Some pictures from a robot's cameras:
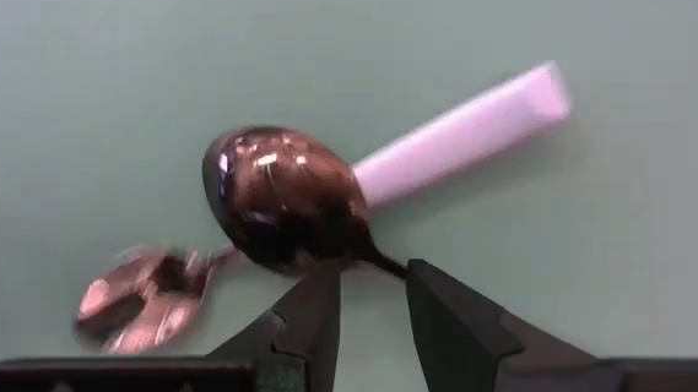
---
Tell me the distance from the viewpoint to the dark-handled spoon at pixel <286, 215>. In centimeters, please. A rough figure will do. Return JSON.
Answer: {"estimate_cm": 11}
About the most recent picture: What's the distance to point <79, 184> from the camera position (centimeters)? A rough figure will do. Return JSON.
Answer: {"estimate_cm": 12}
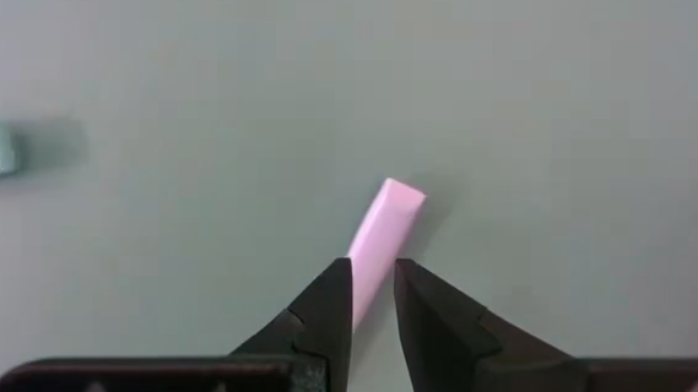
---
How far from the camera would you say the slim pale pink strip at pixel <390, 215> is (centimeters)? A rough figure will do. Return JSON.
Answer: {"estimate_cm": 14}
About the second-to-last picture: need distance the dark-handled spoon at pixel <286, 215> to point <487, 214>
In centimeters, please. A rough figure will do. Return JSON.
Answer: {"estimate_cm": 6}
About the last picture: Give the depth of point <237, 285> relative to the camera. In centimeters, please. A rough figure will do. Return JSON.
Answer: {"estimate_cm": 14}
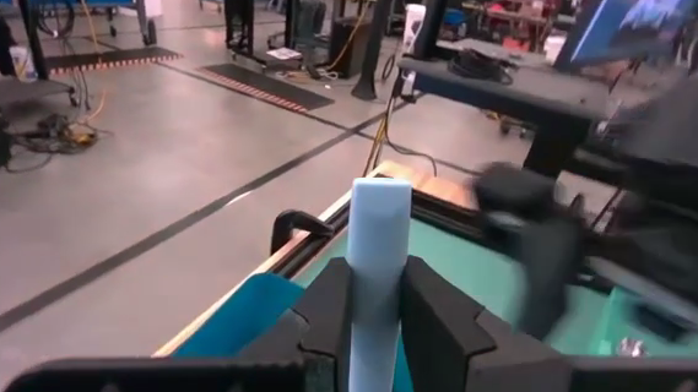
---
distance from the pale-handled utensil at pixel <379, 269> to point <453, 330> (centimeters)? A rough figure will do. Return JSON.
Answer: {"estimate_cm": 3}
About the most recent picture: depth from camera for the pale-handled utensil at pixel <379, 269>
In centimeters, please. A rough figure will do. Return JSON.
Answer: {"estimate_cm": 10}
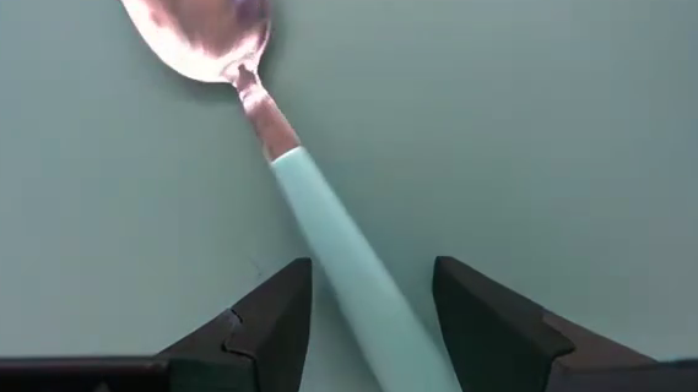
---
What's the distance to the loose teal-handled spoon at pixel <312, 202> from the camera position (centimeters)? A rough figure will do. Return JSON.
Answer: {"estimate_cm": 10}
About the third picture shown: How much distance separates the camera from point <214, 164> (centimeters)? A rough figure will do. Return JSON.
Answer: {"estimate_cm": 250}
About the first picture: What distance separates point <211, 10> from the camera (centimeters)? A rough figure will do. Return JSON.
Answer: {"estimate_cm": 11}
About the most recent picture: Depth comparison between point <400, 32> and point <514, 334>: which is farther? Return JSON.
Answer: {"estimate": "point <400, 32>"}
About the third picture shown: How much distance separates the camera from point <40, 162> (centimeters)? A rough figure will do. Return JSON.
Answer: {"estimate_cm": 223}
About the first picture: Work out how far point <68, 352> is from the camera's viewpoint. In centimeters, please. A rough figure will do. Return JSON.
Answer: {"estimate_cm": 13}
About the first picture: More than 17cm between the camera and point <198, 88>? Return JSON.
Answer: {"estimate": false}
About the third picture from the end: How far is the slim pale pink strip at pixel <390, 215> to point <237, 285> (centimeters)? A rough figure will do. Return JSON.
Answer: {"estimate_cm": 6}
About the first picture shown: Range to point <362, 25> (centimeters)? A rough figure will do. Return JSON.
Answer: {"estimate_cm": 11}
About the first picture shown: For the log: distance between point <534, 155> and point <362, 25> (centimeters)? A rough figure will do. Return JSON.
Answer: {"estimate_cm": 6}
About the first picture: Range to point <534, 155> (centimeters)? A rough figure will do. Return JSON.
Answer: {"estimate_cm": 12}
